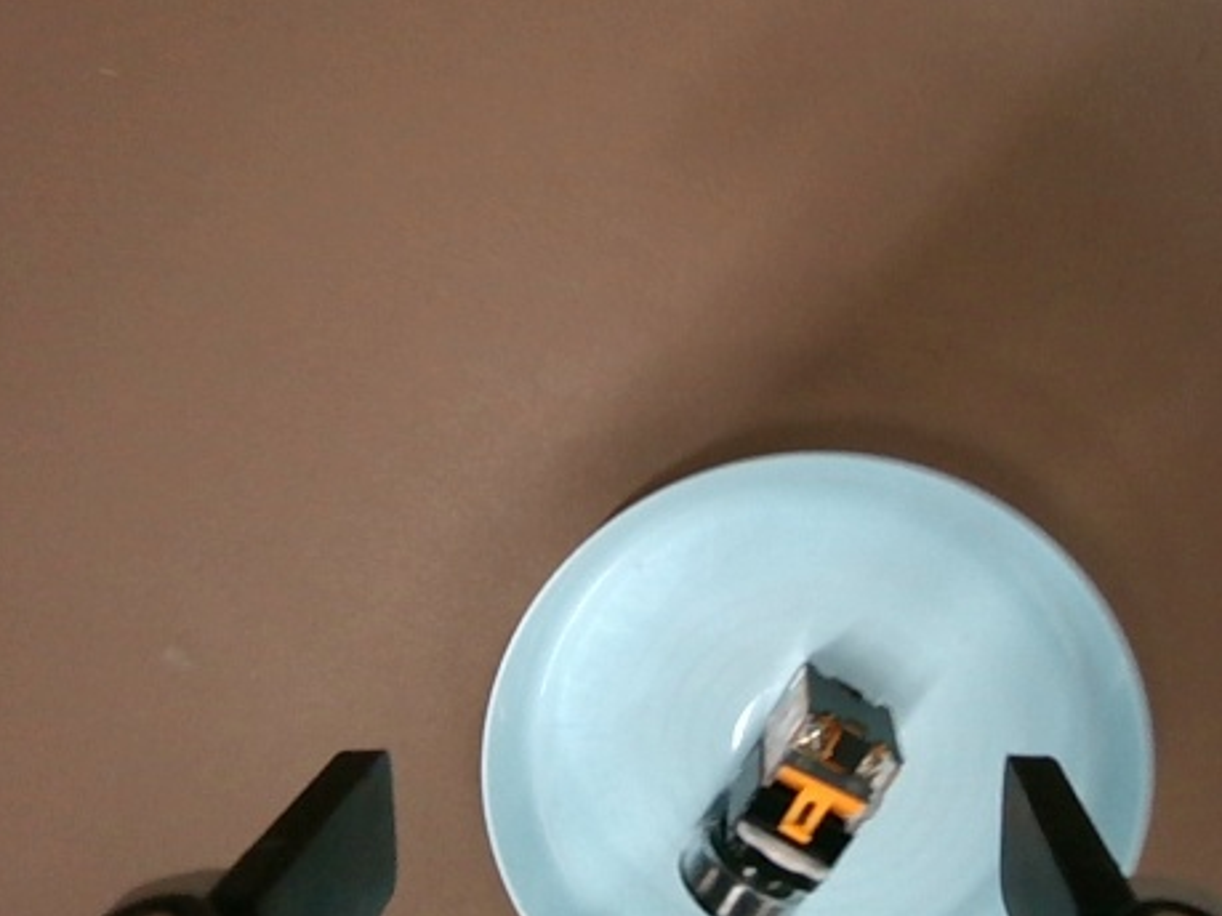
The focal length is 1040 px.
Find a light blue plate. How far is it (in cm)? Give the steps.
Pixel: (882, 571)
Endpoints: (485, 750), (1151, 750)
Span in pixels = 1151 - 485 = 666 px
True span: about 18.2 cm
Distance from the camera = focal length * true span / span in pixels = 1040 * 18.2 / 666 = 28.4 cm
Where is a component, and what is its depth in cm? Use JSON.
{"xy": [823, 762], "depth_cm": 26.2}
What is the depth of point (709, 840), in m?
0.277
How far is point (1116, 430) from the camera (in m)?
0.287
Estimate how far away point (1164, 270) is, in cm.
28.1
